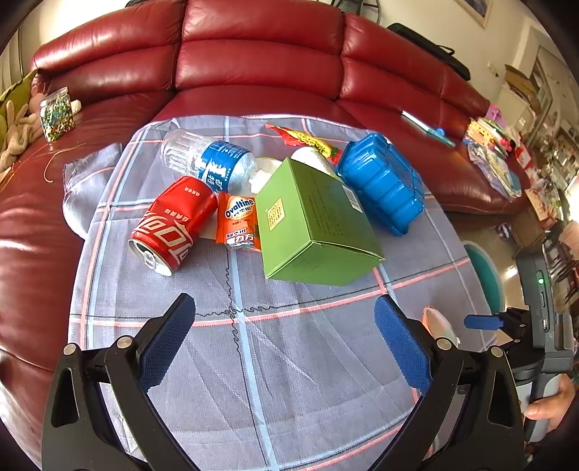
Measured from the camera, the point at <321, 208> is 17.5 cm away.
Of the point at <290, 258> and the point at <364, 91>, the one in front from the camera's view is the point at <290, 258>.
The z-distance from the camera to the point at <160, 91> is 64.7 cm.
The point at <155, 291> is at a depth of 18.9 cm.
